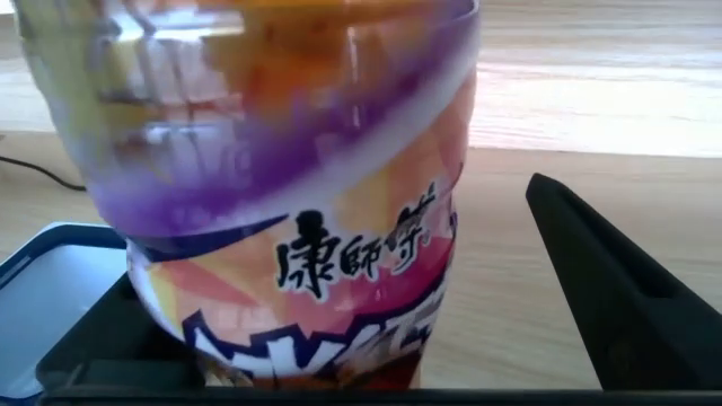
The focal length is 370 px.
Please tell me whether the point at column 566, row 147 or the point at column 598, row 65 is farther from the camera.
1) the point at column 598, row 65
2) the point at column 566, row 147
2)
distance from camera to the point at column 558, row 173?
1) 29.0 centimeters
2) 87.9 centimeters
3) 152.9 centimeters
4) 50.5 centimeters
1)
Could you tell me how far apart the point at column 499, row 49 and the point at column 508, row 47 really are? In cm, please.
0.7 centimeters
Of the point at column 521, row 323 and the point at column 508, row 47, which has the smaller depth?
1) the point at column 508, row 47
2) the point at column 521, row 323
2)
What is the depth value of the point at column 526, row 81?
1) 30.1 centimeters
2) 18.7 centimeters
1)
